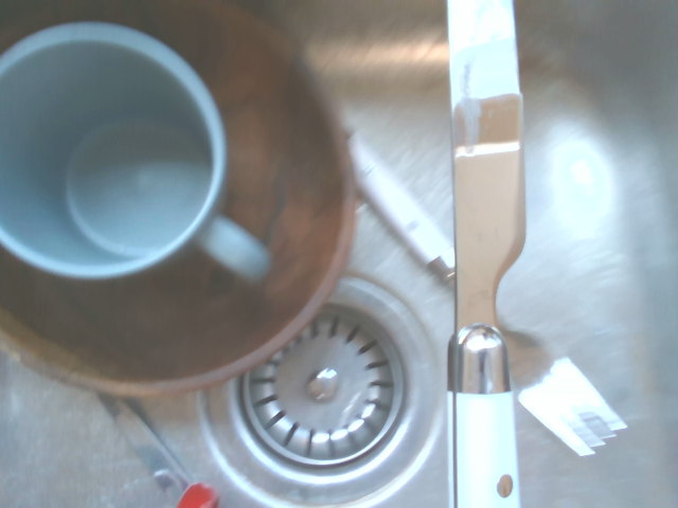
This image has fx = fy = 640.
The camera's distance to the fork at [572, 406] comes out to 32 cm.
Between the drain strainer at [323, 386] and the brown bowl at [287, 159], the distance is 11 cm.
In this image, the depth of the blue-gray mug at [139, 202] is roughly 30 cm.
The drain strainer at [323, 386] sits 32 cm from the camera.
